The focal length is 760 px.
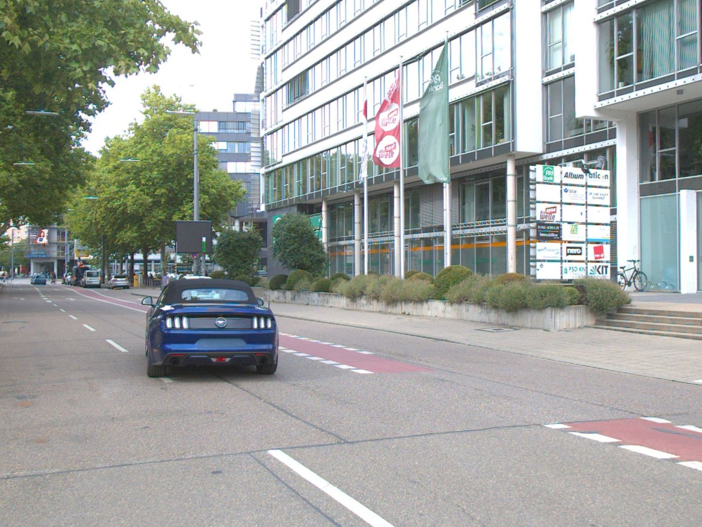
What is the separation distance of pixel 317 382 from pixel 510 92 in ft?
85.9

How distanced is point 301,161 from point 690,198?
34.4 meters

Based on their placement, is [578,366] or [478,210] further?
[478,210]

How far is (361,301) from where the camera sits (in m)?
29.9

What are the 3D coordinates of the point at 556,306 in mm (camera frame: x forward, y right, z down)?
(19456, 5282, 1052)

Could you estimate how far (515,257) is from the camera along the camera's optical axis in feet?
114

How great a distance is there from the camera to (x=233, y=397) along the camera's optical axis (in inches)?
368

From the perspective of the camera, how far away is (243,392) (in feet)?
31.8

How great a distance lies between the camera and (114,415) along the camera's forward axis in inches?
324

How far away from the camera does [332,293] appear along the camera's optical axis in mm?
33045

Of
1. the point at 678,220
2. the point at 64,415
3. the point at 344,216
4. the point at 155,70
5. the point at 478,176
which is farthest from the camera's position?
the point at 344,216

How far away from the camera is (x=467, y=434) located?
7.18 metres

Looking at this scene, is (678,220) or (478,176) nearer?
(678,220)

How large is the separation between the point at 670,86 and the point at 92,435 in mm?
23712

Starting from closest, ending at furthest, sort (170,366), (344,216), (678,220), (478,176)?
(170,366) → (678,220) → (478,176) → (344,216)

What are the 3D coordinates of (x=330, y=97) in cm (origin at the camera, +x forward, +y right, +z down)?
(5289, -143, -1106)

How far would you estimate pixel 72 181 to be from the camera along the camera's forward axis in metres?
58.6

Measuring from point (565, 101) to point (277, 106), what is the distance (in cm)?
3269

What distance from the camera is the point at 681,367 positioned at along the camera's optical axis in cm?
1293

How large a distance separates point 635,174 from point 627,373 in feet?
61.1

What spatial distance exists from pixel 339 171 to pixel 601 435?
44.8m

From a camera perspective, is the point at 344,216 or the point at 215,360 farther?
the point at 344,216

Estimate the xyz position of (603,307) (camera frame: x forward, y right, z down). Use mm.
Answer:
(19753, 6585, 1093)
